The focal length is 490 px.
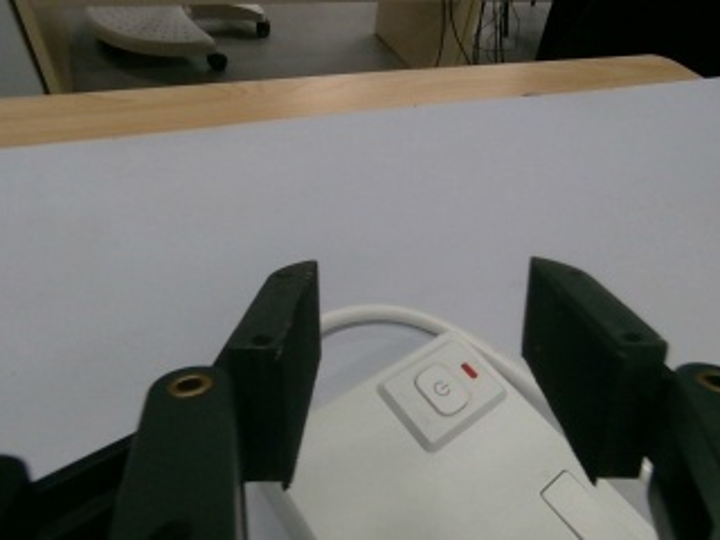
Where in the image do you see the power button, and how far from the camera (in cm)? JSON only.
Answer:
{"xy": [442, 392], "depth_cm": 16.3}

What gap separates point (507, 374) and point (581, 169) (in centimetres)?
18.9

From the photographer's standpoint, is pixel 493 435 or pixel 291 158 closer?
pixel 493 435

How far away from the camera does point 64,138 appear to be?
307mm

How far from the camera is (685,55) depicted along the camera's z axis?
3.240ft

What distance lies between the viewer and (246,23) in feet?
6.302

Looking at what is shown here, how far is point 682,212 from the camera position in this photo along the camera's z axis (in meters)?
0.304

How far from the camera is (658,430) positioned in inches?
2.69

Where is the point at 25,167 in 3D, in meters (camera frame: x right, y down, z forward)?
(-0.175, -0.054, 0.258)

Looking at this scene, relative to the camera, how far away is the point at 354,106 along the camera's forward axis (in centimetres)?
37.7

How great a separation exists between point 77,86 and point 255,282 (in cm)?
158.1

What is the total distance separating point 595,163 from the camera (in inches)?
13.07

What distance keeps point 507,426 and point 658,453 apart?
95mm

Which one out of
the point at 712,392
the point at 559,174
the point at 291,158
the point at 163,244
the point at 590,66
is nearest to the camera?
the point at 712,392

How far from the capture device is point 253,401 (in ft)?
0.246

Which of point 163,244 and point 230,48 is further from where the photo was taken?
point 230,48

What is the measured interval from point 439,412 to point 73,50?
1.911m

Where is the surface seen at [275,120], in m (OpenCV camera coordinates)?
(-0.055, -0.098, 0.320)
